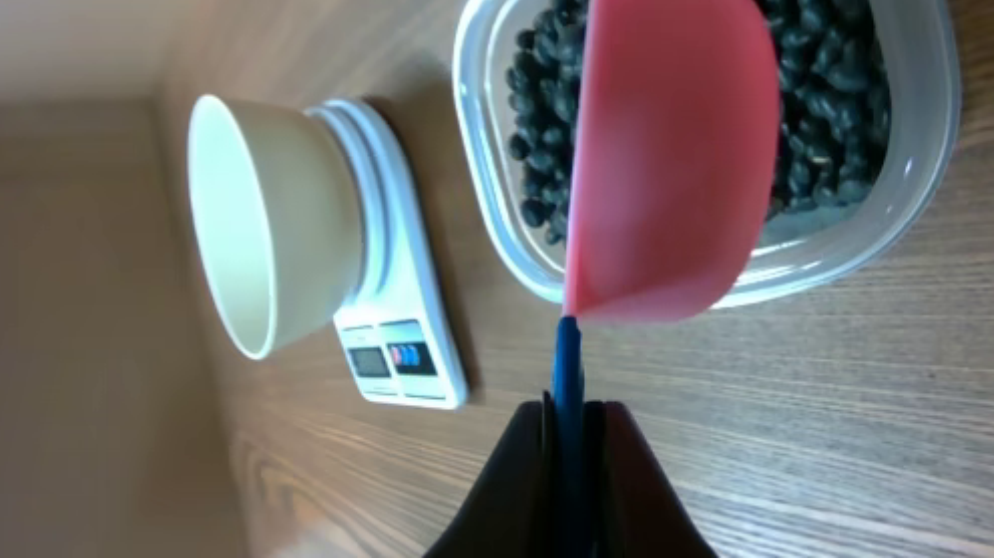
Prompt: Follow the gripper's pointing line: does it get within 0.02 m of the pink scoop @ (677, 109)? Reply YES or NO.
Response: NO.

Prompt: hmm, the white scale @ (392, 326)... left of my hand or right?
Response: Left.

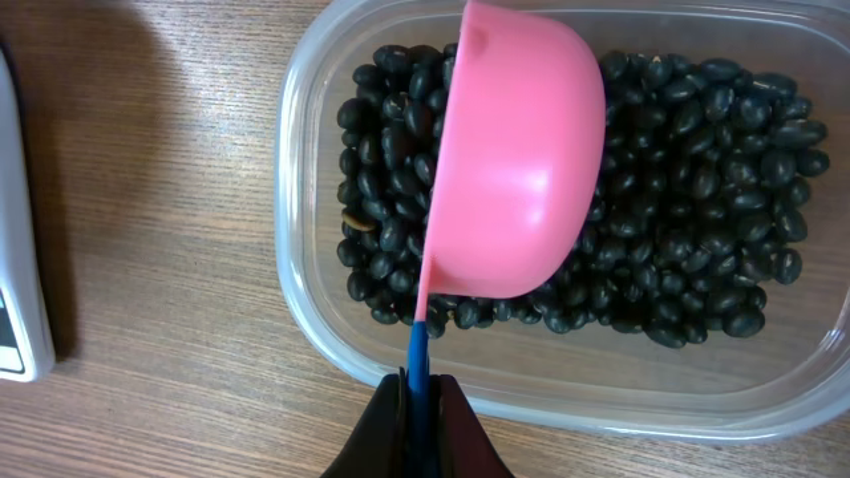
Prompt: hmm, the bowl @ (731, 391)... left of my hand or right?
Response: Right.

